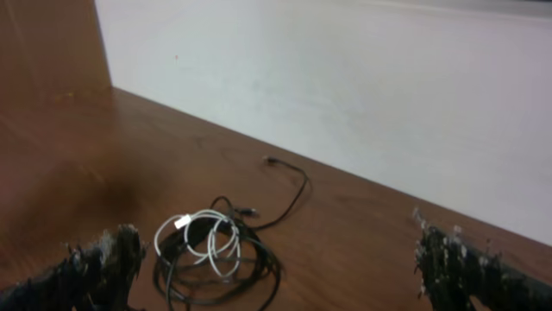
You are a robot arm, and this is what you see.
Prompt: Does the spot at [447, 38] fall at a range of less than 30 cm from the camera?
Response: No.

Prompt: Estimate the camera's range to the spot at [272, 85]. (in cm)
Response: About 67.5 cm.

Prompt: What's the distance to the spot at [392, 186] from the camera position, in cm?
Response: About 62.6 cm.

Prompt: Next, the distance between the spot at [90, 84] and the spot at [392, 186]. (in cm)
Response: About 99.9 cm.

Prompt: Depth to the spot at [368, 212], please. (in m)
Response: About 0.538 m.

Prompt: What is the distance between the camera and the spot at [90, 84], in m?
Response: About 0.949 m.

